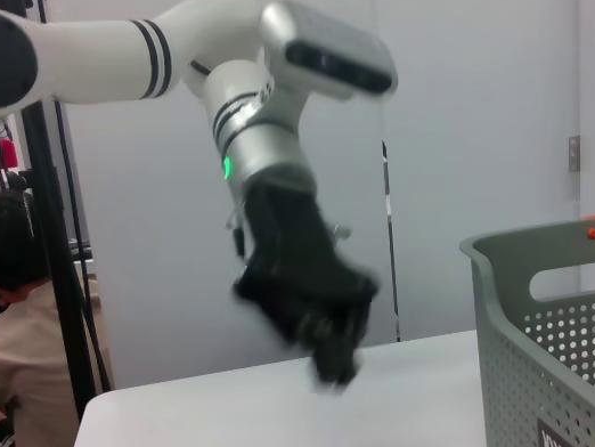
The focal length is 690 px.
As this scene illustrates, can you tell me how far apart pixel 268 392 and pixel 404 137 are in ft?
1.19

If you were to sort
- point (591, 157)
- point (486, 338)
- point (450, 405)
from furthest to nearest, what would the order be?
point (591, 157) > point (450, 405) > point (486, 338)

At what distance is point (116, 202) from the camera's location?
881 mm

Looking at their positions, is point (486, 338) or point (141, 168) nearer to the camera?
point (486, 338)

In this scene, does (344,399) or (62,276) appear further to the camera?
(62,276)

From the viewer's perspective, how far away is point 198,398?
751 mm

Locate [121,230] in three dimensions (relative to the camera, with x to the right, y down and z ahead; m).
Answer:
(-0.223, 0.010, 0.889)

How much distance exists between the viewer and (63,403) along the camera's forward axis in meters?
1.29

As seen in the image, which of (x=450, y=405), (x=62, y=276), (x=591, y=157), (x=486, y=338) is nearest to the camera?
(x=486, y=338)

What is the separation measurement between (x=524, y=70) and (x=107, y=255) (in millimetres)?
574

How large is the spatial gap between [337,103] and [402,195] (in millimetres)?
148

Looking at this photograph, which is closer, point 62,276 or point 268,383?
point 268,383

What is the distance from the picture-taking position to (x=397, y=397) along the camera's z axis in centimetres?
70.8

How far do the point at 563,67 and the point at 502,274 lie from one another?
0.40 meters

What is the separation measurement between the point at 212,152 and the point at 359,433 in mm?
400

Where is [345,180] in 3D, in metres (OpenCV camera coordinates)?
(0.063, -0.055, 0.892)

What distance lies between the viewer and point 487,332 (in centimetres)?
49.7

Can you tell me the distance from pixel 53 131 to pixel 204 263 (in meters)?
0.42

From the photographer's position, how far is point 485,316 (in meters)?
0.48

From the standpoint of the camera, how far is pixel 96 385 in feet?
3.96

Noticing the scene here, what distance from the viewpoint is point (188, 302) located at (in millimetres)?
913

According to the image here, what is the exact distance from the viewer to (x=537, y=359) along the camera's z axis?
0.40 metres

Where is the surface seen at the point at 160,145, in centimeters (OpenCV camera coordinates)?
(-17.0, -9.7, 86.7)
